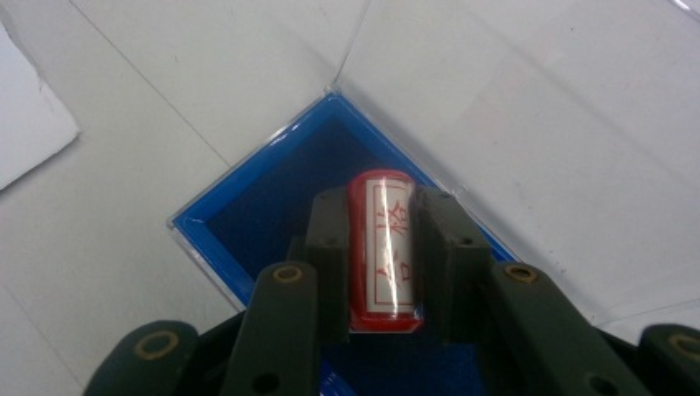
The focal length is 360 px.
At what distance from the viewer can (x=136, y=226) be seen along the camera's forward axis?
0.144m

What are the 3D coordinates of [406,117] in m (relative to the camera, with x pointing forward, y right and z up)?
(0.167, 0.027, 0.037)

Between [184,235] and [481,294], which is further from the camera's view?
[184,235]

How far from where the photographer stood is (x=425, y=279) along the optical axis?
8.7cm

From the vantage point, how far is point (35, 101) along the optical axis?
155 mm

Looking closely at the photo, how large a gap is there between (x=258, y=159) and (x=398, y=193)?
2.62 inches

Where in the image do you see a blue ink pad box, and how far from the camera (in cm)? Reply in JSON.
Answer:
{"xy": [271, 205], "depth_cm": 13.6}

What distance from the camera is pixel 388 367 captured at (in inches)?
4.85

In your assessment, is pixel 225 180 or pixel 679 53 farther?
pixel 679 53

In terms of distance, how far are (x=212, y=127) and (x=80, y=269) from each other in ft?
0.250

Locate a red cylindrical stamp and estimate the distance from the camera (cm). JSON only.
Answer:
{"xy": [385, 248], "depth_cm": 8.9}

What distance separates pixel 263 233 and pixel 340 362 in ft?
0.173

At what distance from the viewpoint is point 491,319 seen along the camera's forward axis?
0.070 meters

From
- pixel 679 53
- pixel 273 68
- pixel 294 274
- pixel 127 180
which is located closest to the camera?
pixel 294 274

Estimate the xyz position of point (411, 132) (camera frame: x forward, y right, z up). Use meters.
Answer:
(0.165, 0.029, 0.030)

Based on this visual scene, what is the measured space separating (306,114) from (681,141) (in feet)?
0.602

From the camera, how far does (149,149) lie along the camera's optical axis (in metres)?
0.154

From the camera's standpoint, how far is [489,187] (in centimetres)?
16.1

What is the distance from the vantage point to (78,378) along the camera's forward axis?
0.419 feet
